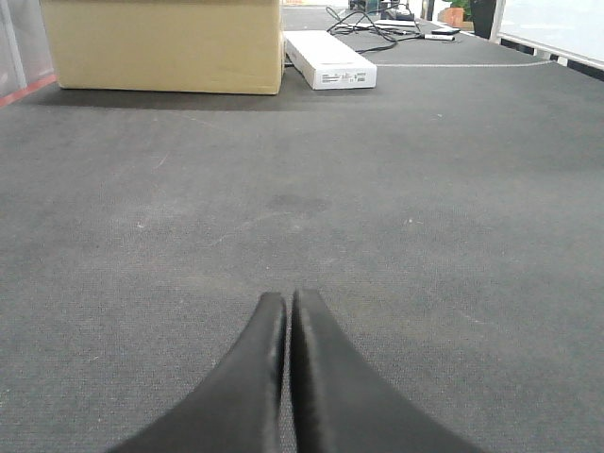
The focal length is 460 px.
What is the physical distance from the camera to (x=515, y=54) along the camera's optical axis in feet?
4.663

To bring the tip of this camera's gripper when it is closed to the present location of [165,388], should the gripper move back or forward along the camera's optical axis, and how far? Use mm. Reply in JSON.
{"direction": "forward", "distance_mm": 178}

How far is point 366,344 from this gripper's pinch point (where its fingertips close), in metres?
0.229

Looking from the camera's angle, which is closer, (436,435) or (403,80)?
(436,435)

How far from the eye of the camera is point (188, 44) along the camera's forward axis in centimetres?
92.4

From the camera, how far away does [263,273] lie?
16.08 inches

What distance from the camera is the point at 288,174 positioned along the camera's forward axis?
1.983 ft

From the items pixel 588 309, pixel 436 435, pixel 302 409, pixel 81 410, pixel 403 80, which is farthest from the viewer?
pixel 403 80

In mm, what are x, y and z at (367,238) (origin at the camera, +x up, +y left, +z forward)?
(-32, -77, 461)

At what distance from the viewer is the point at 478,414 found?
284 millimetres

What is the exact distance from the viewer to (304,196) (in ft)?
1.791

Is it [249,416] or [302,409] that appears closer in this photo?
[249,416]

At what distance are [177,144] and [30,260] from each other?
0.320m

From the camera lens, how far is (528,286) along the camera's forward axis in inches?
15.52

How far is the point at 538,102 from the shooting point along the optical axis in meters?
0.932

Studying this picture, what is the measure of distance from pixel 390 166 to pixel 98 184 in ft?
1.226

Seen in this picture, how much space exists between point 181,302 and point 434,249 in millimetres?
237

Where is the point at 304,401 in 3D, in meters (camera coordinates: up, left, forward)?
(-0.039, -0.003, 0.093)

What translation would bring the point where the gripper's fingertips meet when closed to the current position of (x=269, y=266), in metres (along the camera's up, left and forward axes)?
(-0.024, 0.019, 0.297)

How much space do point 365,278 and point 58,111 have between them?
0.692 meters

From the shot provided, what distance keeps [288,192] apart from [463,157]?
27.6 cm

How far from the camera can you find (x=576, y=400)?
0.959 feet

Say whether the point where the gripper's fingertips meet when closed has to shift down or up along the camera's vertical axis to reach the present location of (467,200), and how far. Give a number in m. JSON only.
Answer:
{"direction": "up", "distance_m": 0.036}

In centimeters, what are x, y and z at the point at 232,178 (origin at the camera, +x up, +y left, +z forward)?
(3.4, 7.3, 59.0)

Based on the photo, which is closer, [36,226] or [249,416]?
[249,416]

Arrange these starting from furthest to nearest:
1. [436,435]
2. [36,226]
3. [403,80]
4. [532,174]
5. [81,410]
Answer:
[403,80], [532,174], [36,226], [81,410], [436,435]

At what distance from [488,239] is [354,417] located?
0.438 m
